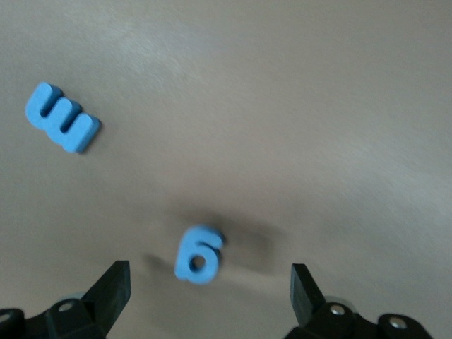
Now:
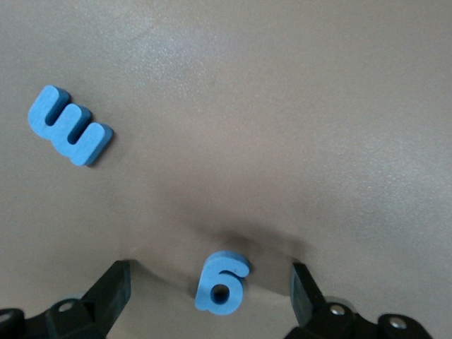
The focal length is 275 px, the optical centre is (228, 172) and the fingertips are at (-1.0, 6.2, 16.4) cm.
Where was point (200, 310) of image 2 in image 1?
[181, 280]
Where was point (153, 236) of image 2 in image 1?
[137, 214]
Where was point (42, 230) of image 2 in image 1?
[39, 212]
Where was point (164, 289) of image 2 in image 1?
[147, 261]
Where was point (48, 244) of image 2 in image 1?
[45, 224]
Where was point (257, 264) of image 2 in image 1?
[231, 238]
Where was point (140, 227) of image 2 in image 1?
[126, 207]
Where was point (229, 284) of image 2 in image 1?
[205, 255]
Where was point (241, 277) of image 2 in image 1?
[216, 249]
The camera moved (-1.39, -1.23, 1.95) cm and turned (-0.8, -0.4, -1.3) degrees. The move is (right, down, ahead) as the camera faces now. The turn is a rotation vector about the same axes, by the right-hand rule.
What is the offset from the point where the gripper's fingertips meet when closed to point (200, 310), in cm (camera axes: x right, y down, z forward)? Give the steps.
In image 1: (181, 280)
Lens distortion: small
With the camera's turn undone = (181, 280) rotated by (0.8, 0.4, 1.3) degrees = (181, 274)
Parallax in y = 274 − 310 = -36 px
Pixels from centre = 274 − 172 = 102 px
Depth = (focal length × move down − pixels from centre × move ahead) / parallax = (275 × (-1.23) − 102 × 1.95) / (-36) = (-338.25 − 198.9) / (-36) = -537.15 / (-36) = 14.9 cm
Right of the camera = (x − centre x) × depth / focal length = (200 − 228) × 14.9 / 275 = -1.5 cm
Down from the camera = (y − centre y) × depth / focal length = (310 − 172) × 14.9 / 275 = 7.5 cm
Offset = (right, down, depth) − fingertips = (-1.5, 7.5, 14.9) − (-1.0, 6.2, 16.4) = (-0.5, 1.3, -1.5) cm
Between the fingers? maybe
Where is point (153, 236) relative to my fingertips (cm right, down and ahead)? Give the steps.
In image 1: (137, 214)
Lens distortion: small
With the camera's turn undone = (137, 214) rotated by (0.8, 0.4, 1.3) degrees = (138, 208)
Parallax in y = 208 − 236 = -28 px
Pixels from centre = 208 − 172 = 36 px
Depth = (focal length × move down − pixels from centre × move ahead) / parallax = (275 × (-1.23) − 36 × 1.95) / (-28) = (-338.25 − 70.2) / (-28) = -408.45 / (-28) = 14.6 cm
Right of the camera = (x − centre x) × depth / focal length = (153 − 228) × 14.6 / 275 = -4.0 cm
Down from the camera = (y − centre y) × depth / focal length = (236 − 172) × 14.6 / 275 = 3.4 cm
Offset = (right, down, depth) − fingertips = (-4.0, 3.4, 14.6) − (-1.0, 6.2, 16.4) = (-3.0, -2.8, -1.8) cm
Between the fingers? no
